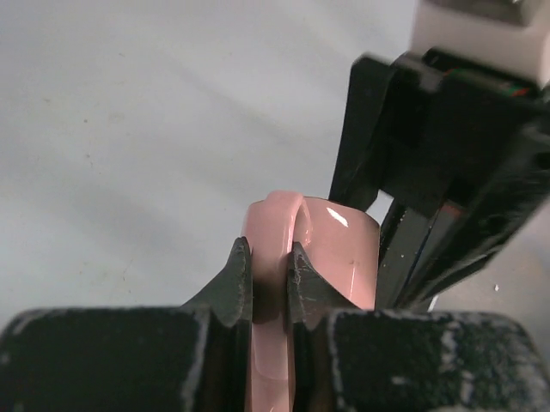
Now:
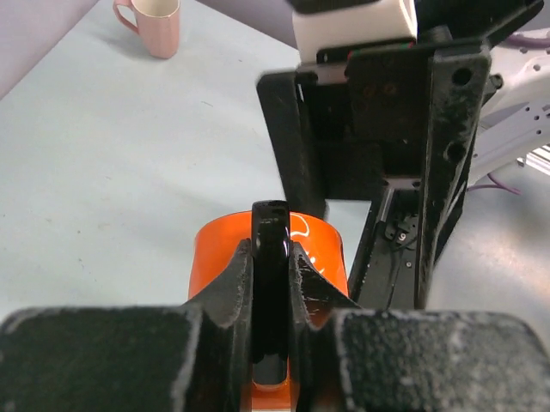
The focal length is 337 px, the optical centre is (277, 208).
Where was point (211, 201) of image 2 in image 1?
[248, 104]
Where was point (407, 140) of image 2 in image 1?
moved
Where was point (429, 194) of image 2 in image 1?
moved
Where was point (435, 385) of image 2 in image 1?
on the gripper
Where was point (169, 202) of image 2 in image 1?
[197, 97]
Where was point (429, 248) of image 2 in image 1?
moved
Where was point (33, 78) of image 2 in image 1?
out of view
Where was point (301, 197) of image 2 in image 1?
moved
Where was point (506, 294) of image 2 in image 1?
[537, 250]
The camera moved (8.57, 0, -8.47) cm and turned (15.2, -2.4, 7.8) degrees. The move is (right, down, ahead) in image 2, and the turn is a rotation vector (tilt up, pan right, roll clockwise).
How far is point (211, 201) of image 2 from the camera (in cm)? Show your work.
Same point in image 1: (248, 104)
Lens distortion: small
With the camera's turn undone = (248, 104) rotated by (-15.2, 2.4, -7.8) degrees = (256, 200)
Shift in x = 256 − 211 = 45 px
Pixels from centre = 256 − 277 = -21 px
Depth = (focal length × move right − pixels from centre × move ahead) ÷ shift = (337 × 8.57 − (-21) × (-8.47)) ÷ 45 = (2888.09 − 177.87) ÷ 45 = 2710.22 ÷ 45 = 60.2 cm
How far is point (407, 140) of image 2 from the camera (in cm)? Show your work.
Same point in image 1: it moved, so can't triangulate
Depth ≈ 18.8 cm
